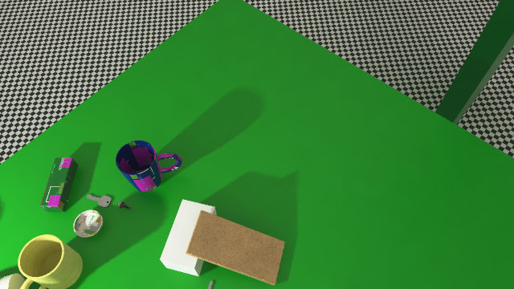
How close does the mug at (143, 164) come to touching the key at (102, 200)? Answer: ~2 inches.
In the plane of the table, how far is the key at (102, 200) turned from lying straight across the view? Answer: ~18 deg.
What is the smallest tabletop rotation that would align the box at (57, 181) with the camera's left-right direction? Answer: ~88 deg.
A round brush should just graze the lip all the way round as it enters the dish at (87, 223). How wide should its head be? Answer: ~2 inches.
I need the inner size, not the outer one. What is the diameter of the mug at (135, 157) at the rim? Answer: ~3 inches.
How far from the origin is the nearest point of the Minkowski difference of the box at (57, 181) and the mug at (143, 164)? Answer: ~4 inches.
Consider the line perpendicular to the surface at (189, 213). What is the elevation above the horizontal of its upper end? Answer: ~90 deg.
